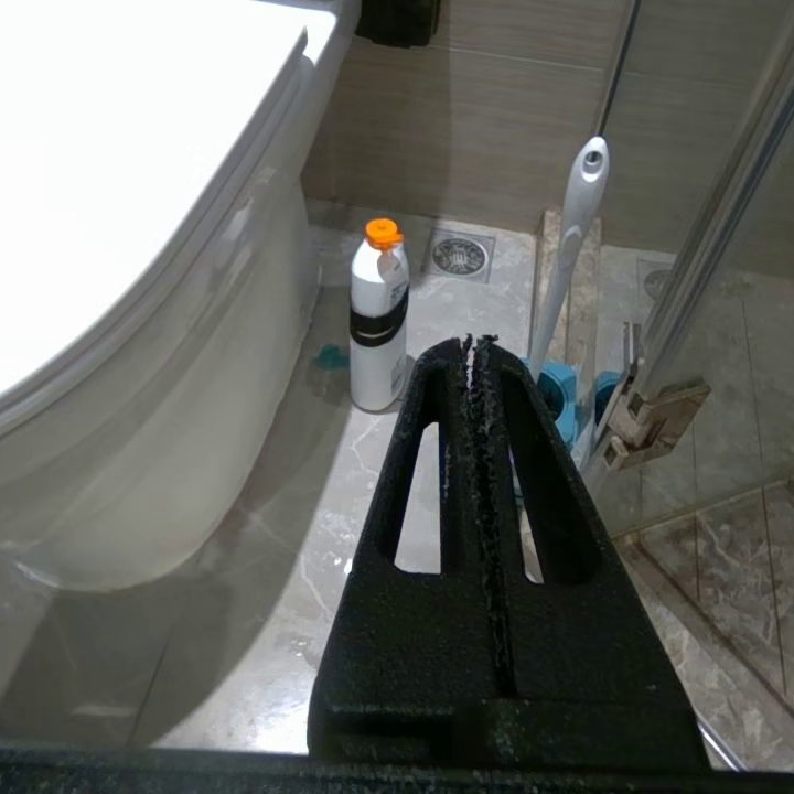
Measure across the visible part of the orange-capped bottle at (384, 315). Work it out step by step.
Physical size ≈ 6.4 cm
Opposite edges: (348, 315), (407, 315)
Size in pixels = 407 - 348 = 59 px
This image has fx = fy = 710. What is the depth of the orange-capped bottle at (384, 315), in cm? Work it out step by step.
Depth = focal length * physical size / size in pixels = 710 * 6.4 / 59 = 77.0 cm
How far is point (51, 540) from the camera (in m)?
0.555
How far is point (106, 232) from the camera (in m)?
0.425
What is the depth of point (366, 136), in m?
0.970
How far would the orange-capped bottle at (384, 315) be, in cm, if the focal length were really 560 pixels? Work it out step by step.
Depth = focal length * physical size / size in pixels = 560 * 6.4 / 59 = 60.7 cm
